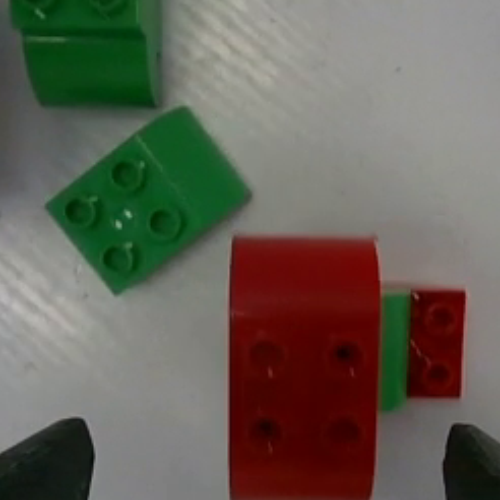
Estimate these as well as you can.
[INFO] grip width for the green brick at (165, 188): 3.1 cm
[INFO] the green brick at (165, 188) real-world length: 4.8 cm
